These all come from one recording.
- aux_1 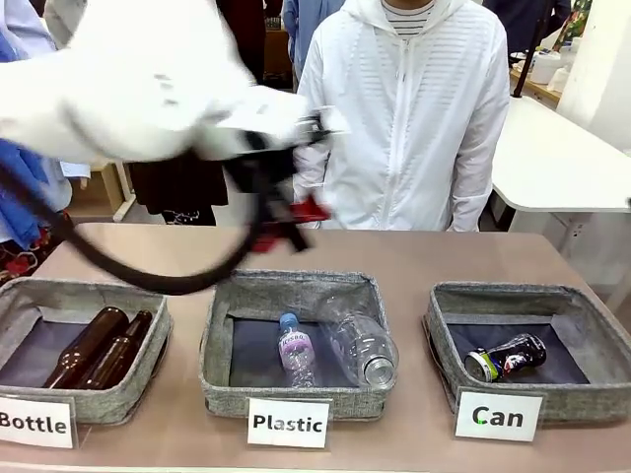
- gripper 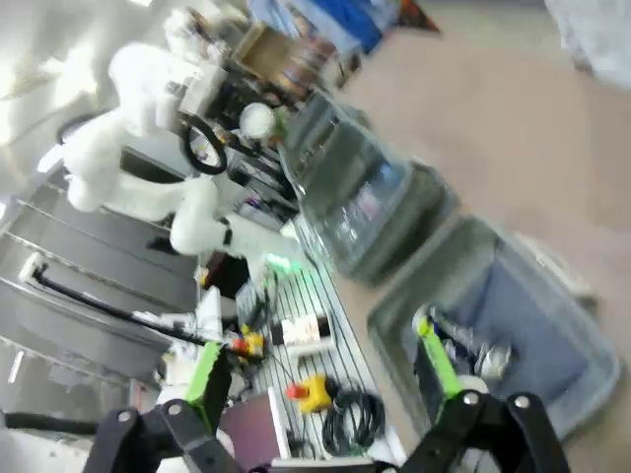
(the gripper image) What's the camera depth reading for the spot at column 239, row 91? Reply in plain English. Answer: Relative to the camera, the spot at column 239, row 91 sits at a depth of 20.4 in.
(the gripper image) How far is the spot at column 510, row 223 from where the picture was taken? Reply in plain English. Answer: The spot at column 510, row 223 appears at a camera distance of 17.6 in.
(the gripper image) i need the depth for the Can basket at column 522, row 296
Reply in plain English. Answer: The scene depth at the Can basket at column 522, row 296 is 15.3 in.
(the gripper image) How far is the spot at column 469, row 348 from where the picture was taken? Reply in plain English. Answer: From the lens, the spot at column 469, row 348 is about 16.5 in away.
